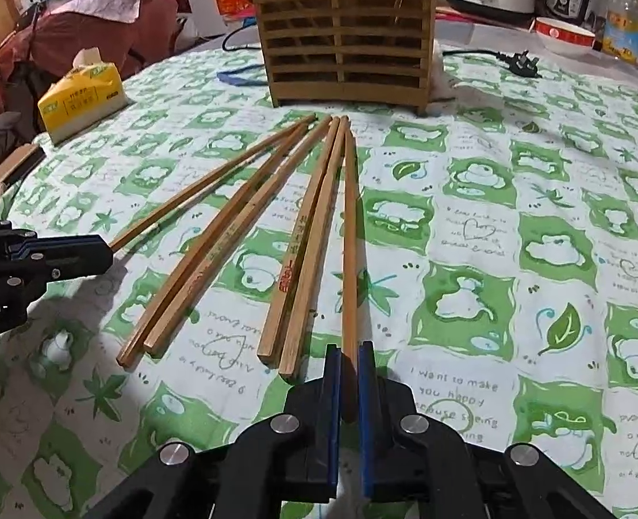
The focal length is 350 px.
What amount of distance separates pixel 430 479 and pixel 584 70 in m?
0.60

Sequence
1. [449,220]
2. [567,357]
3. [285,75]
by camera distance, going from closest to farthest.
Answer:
[567,357], [449,220], [285,75]

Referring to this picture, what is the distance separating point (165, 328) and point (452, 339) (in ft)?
0.41

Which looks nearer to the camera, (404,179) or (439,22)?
(404,179)

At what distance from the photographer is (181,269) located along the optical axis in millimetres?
170

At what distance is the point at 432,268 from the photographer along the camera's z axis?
15.6cm

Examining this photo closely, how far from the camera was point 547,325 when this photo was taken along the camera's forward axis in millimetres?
125

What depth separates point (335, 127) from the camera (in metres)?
0.25

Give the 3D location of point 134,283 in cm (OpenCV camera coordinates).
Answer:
(-10.0, 1.3, 17.3)

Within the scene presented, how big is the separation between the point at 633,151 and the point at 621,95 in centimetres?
18.6

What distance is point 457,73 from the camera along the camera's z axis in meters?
0.33

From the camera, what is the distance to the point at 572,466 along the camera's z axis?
0.09 metres

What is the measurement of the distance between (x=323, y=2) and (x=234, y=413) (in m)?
0.28

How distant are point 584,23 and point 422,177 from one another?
76.2 cm

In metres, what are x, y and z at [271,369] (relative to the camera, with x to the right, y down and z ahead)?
(-0.019, 0.043, 0.134)

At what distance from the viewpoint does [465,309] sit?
0.14 meters

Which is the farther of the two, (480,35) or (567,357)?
(480,35)

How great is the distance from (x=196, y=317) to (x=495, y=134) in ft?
0.78

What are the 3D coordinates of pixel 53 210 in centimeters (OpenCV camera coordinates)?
(-23.1, -4.3, 24.1)

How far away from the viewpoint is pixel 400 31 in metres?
0.22

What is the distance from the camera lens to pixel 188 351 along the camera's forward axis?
0.466ft

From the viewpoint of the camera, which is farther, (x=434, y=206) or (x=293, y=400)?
(x=434, y=206)

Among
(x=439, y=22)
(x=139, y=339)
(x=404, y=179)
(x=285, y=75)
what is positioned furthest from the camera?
(x=439, y=22)
